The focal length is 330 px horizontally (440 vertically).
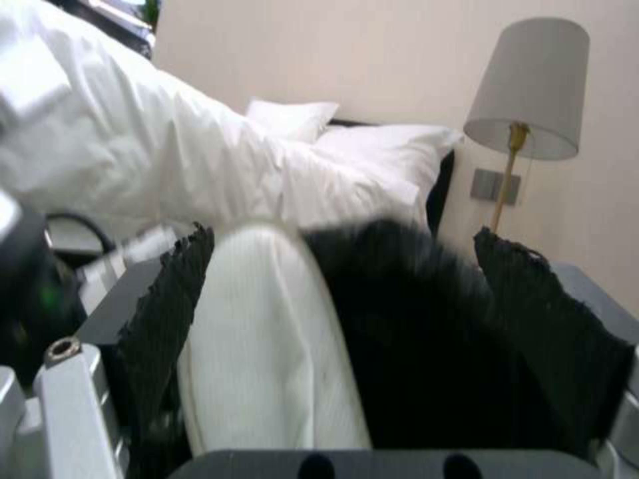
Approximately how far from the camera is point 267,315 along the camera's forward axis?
0.21 metres

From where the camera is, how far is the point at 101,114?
441mm

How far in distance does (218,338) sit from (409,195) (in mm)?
803

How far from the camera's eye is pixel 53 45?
16.13 inches

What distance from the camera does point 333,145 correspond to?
1.54 m

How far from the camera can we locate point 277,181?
674mm

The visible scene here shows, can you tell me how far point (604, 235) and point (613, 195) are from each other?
10.3 cm

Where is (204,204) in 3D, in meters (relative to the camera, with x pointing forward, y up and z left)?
(0.558, 0.044, 0.199)

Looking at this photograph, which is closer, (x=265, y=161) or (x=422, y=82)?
(x=265, y=161)

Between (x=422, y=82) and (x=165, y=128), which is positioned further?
(x=422, y=82)

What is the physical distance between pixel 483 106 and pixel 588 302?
1.05 m

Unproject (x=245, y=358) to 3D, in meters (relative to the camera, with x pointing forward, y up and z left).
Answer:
(0.202, -0.056, 0.047)

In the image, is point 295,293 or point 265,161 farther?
point 265,161

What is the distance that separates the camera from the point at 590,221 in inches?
43.33

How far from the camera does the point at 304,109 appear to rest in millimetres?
1812

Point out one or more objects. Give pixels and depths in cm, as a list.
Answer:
- slipper [266,347]: 20.5 cm

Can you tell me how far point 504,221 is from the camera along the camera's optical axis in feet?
4.17

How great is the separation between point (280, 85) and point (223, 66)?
30.78 inches
